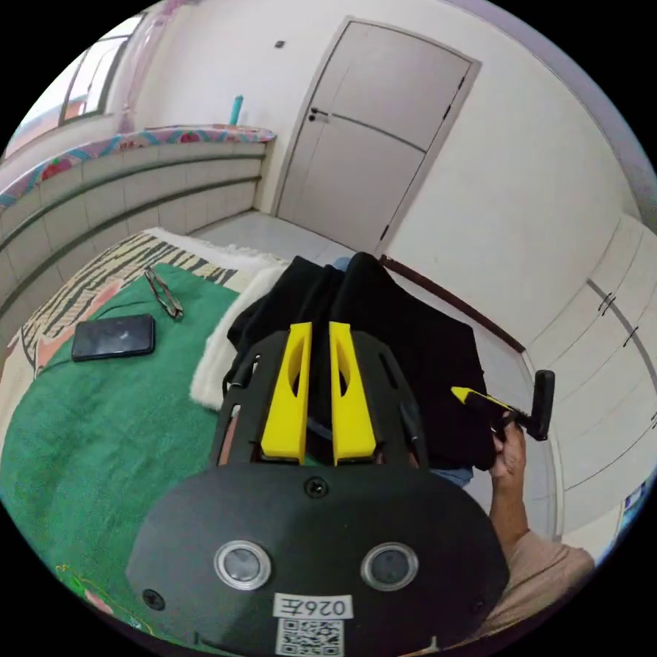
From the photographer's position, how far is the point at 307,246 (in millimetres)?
1671

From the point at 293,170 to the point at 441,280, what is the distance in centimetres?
171.5

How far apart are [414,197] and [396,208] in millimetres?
181

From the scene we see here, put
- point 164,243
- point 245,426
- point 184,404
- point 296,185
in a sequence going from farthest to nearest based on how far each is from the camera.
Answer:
point 296,185 > point 164,243 > point 184,404 > point 245,426

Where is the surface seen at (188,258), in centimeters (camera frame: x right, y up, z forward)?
(-37.3, 18.9, 45.7)

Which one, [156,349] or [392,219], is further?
[392,219]

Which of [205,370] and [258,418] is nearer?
[258,418]

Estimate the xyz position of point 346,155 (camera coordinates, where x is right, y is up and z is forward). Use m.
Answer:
(0.153, 1.435, 1.368)

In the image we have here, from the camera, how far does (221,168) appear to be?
1146mm

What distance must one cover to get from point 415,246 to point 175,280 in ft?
6.047

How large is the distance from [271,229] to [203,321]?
1.610 meters

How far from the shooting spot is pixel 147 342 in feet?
0.942

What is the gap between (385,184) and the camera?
1.446m

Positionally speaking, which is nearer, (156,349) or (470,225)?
(156,349)

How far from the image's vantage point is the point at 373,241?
1789mm

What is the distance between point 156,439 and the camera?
21.0cm

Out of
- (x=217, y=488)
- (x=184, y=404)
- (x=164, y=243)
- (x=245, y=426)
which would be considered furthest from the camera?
(x=164, y=243)

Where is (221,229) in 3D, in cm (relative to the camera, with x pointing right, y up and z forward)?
(-89.2, 83.0, 147.5)

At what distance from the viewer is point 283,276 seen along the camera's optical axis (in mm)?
368

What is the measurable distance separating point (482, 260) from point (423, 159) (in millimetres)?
1018

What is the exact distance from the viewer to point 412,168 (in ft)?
4.249

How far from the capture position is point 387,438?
65mm

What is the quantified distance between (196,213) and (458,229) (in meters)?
2.119
